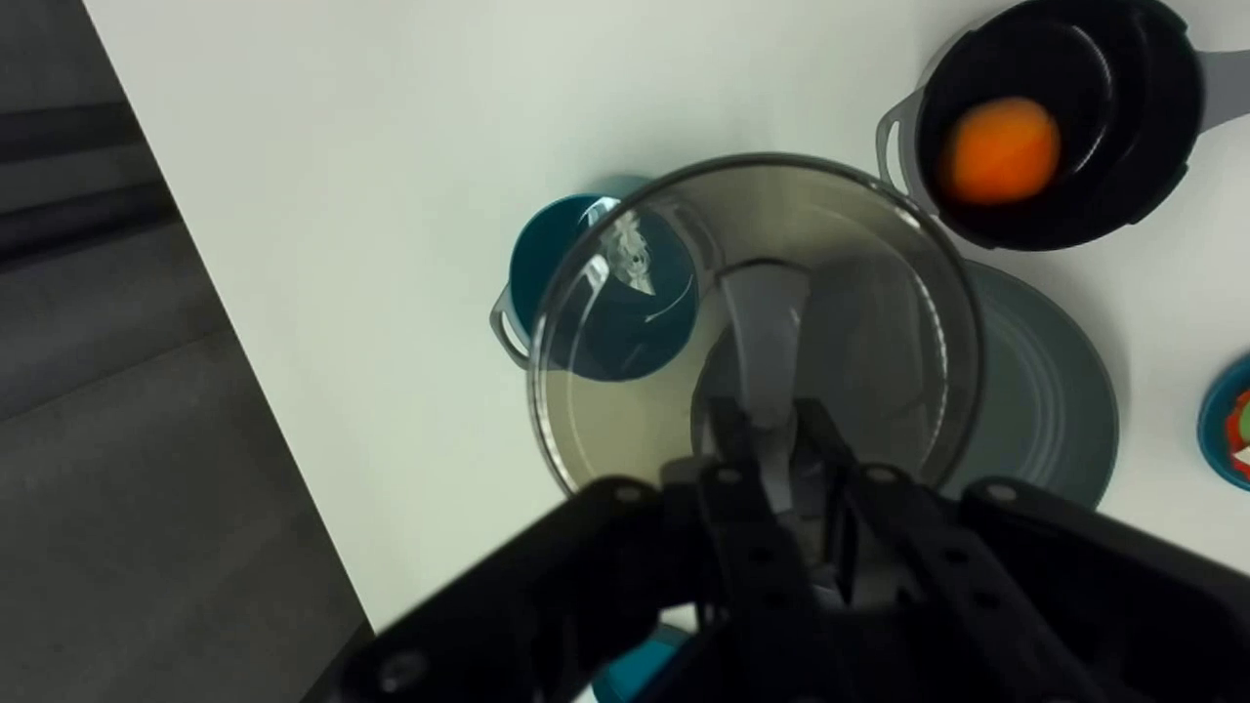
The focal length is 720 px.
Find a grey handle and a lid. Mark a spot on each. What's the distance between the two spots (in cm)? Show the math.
Grey handle: pixel (1222, 89), depth ≈ 31.5 cm
Lid: pixel (887, 294), depth ≈ 19.3 cm
Offset in the image plane ≈ 21.5 cm
Depth offset = 31.5 - 19.3 = 12.2 cm
Distance = √(offset in the image plane² + depth offset²) = √(21.5² + 12.2²) = 24.7 cm
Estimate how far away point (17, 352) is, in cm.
95.6
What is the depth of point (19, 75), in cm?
94.8
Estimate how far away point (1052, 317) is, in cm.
41.1
